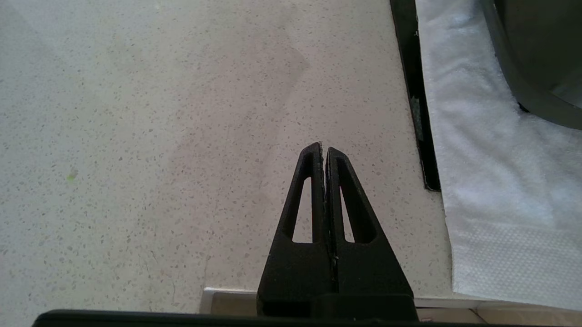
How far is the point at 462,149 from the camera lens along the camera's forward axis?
32.0 cm

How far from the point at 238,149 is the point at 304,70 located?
0.467 feet

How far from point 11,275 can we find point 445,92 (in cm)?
48.6

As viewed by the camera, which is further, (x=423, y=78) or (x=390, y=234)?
(x=423, y=78)

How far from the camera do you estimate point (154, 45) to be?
1.364ft

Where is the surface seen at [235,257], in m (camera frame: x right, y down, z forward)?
(-0.051, 0.082, 0.268)

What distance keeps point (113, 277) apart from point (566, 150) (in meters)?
0.470

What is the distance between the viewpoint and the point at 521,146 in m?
0.317

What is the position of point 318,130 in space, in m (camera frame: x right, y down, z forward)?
(0.031, -0.042, 0.335)

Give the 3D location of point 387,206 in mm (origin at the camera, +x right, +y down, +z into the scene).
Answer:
(94, 39, 290)

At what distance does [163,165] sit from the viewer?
31.6 cm

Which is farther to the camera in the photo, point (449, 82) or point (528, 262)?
point (449, 82)

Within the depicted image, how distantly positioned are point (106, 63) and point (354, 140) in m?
0.349

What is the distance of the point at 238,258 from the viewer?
10.55 inches

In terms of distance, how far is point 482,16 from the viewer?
15.69 inches

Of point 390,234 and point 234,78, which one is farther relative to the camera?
point 234,78

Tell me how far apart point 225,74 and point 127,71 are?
13.4 cm

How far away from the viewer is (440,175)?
1.012 feet

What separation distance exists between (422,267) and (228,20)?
41.6cm

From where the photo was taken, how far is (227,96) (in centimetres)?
36.2

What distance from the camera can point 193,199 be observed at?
0.973 ft
